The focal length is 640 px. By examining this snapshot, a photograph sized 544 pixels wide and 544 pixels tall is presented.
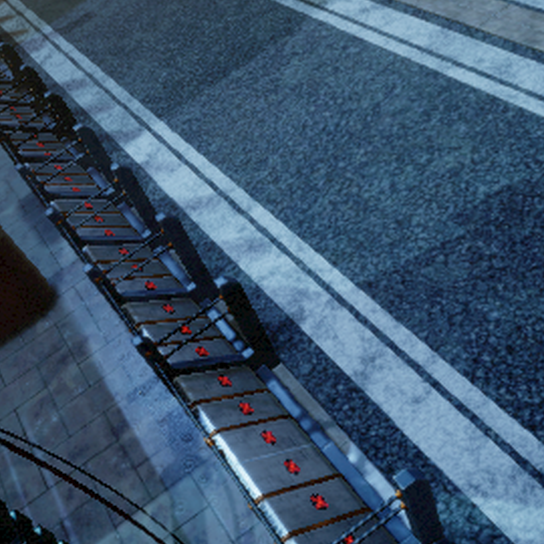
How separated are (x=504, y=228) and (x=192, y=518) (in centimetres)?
403

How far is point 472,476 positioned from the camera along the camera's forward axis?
483 cm

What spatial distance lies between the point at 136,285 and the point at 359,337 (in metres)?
2.36

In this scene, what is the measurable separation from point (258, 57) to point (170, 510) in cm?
714

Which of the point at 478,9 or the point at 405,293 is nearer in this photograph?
the point at 405,293

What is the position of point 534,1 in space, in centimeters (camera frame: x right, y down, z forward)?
(330, -333, 891)

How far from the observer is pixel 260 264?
718 cm

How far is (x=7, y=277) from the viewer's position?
23.7 feet

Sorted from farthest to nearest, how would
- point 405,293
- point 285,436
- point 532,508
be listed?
point 405,293
point 285,436
point 532,508

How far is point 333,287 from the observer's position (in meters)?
6.62

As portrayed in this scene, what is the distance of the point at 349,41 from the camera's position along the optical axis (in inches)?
382

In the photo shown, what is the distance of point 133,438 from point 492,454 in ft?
10.8

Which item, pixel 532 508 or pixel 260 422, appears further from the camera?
pixel 260 422

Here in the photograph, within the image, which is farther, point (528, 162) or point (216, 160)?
point (216, 160)

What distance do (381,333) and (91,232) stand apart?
11.7 ft

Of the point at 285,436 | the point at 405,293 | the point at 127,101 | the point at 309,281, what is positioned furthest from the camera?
the point at 127,101

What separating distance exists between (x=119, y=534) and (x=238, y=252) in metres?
3.38

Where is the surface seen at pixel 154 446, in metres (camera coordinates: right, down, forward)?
(-1.13, 1.68, 5.94)

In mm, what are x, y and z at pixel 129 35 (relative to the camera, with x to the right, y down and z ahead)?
(-2571, -4137, 12307)

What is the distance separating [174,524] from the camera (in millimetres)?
5303

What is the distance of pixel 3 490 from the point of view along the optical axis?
6136mm

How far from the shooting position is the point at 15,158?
8112 millimetres

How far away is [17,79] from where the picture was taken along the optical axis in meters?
11.8
